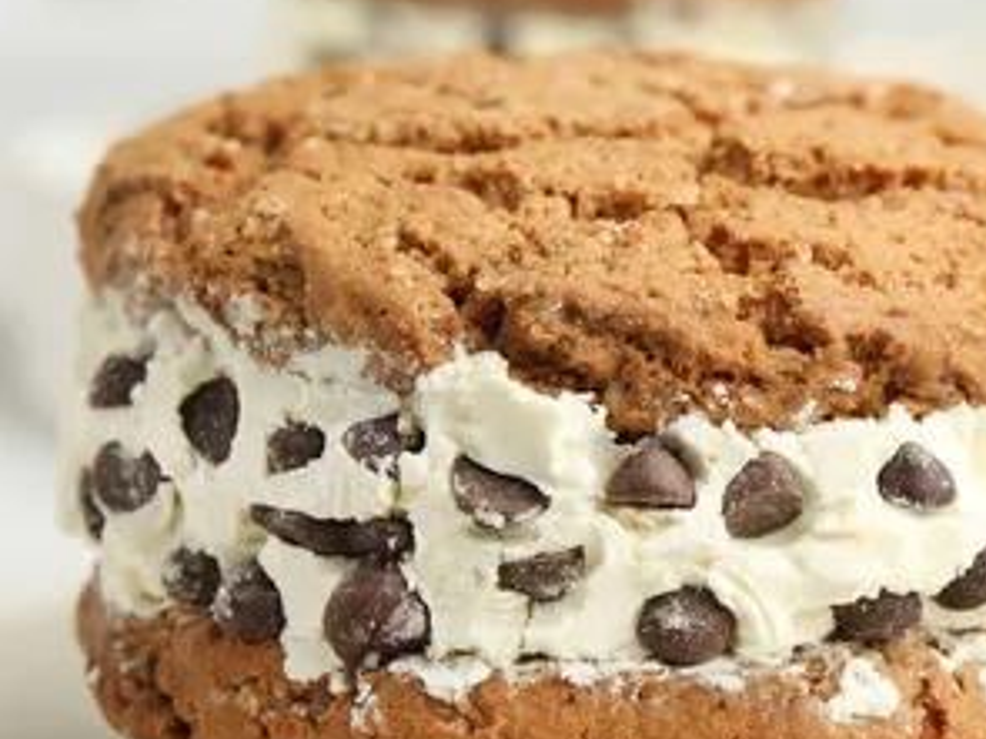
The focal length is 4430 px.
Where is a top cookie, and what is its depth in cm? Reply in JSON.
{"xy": [663, 242], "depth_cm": 29.8}
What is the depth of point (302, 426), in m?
0.291
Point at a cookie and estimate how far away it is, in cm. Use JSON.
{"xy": [613, 453], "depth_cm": 28.9}
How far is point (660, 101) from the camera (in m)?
0.322
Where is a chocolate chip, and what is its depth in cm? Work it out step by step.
Position in the image: (335, 533)
Endpoints: (252, 519), (409, 546)
Size in the image = sqrt((409 - 252)^2 + (546 - 519)^2) = 159 px
Actual size ≈ 1.0 cm
Depth = focal length * actual size / size in the image = 4430 * 1.0 / 159 = 27.9 cm
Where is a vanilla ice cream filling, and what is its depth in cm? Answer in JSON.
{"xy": [606, 536], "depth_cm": 28.8}
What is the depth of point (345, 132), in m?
0.313
